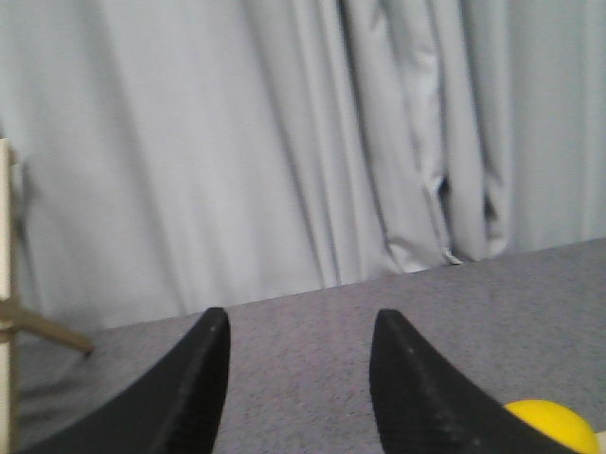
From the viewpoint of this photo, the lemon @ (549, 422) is 30.6 cm away.
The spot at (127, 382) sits 52.7 cm from the camera.
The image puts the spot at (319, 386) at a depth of 48.1 cm.
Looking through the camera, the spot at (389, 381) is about 10.0 cm away.
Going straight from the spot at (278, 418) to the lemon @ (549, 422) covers 23.9 cm.
